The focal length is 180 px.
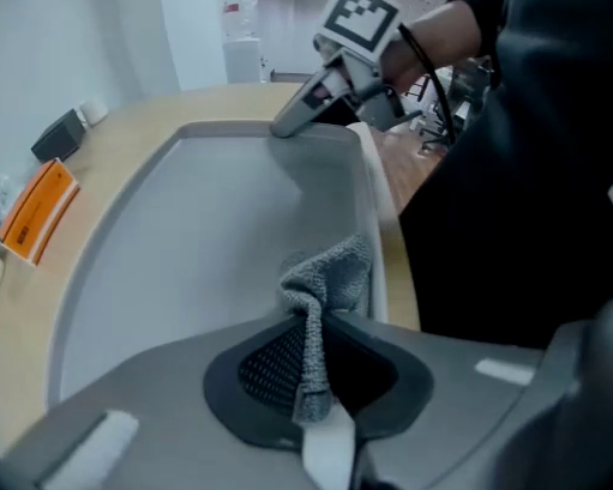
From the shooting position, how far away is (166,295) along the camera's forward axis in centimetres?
11.9

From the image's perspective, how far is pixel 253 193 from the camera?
16.9 centimetres

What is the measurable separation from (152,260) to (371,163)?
271 mm

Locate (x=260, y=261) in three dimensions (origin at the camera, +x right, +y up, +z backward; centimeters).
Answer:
(-3.5, -1.3, -13.8)

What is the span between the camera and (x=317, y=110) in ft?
0.55

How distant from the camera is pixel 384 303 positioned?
0.12 metres

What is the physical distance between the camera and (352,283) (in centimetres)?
11.5

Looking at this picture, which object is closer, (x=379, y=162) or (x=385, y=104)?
(x=385, y=104)

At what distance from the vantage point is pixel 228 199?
16.4cm

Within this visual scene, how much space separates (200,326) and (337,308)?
0.310 feet

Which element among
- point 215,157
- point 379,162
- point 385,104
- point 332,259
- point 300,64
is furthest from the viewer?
point 300,64

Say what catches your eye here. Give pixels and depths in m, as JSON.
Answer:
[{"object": "cloth", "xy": [320, 290], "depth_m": 0.108}, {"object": "tray", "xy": [194, 247], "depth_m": 0.139}]

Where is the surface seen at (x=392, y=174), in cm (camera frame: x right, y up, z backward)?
(79.5, 64.4, -147.8)

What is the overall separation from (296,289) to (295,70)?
466.7cm

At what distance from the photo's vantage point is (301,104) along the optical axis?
0.541ft

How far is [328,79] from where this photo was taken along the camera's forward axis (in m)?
0.14

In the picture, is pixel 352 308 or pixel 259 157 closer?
pixel 352 308

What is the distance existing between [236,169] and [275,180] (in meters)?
0.05
